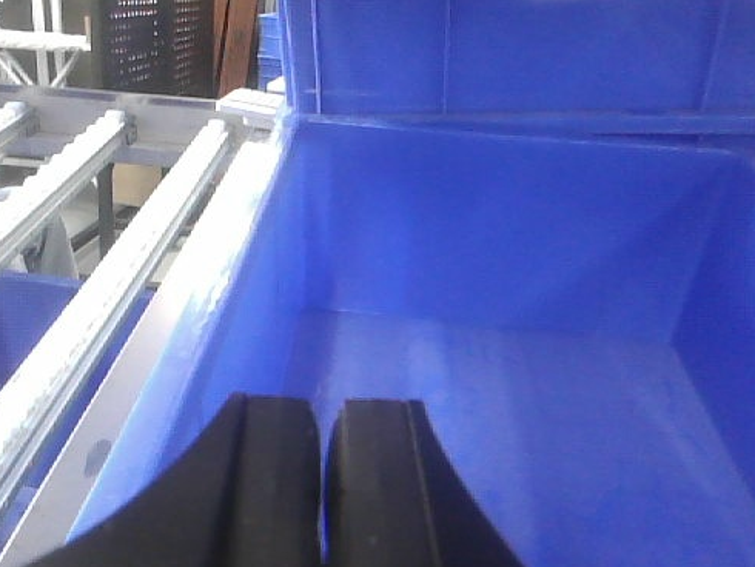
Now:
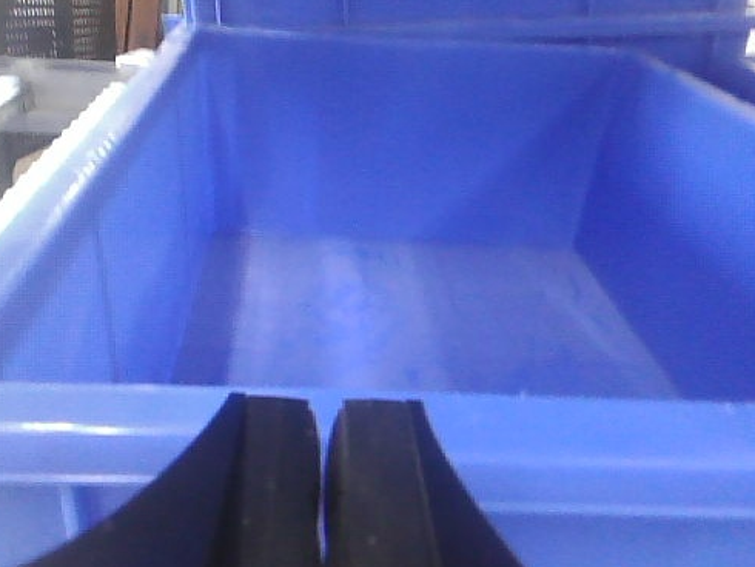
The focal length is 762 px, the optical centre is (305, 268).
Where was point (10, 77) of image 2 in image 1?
[115, 112]
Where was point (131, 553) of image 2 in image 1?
on the gripper
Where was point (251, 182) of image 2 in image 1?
[343, 263]
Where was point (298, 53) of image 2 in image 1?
[395, 144]
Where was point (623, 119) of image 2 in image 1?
[732, 226]
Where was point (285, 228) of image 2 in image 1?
[374, 307]
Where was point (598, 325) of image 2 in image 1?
[692, 444]
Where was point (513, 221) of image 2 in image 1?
[609, 313]
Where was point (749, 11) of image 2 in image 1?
out of view
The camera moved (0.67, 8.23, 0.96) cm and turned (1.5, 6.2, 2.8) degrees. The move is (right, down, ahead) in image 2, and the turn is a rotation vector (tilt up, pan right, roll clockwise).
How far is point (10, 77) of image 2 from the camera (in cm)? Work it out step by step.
In image 1: (115, 112)
Lens distortion: small
Corrected for the turn = (115, 112) rotated by (-1.5, -6.2, -2.8) degrees = (19, 139)
Parallax in y = 139 − 77 = 62 px
Pixels from centre = 139 − 268 = -129 px
Depth = (focal length × move down − pixels from centre × move ahead) / parallax = (762 × 8.23 − (-129) × 0.96) / 62 = (6271.26 − (-123.84)) / 62 = 6395.1 / 62 = 103.1 cm
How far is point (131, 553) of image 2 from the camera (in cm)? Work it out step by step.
In image 1: it moves with the camera, so can't triangulate
Depth by eye ≈ 7.4 cm
